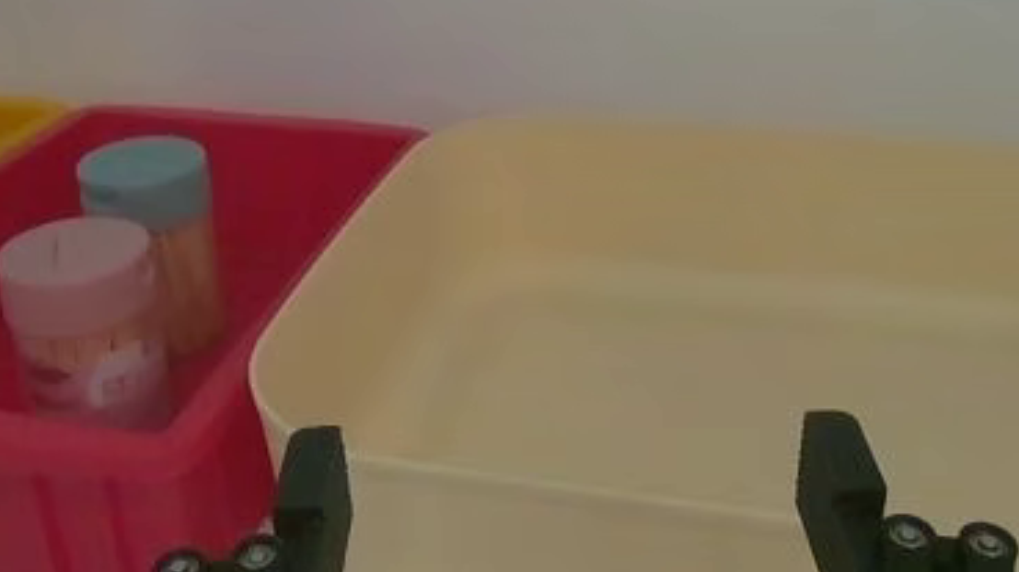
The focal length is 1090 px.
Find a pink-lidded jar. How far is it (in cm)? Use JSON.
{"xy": [75, 277], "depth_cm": 35.0}
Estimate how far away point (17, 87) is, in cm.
60.7
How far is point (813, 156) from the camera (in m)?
0.478
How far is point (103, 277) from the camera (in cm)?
35.1
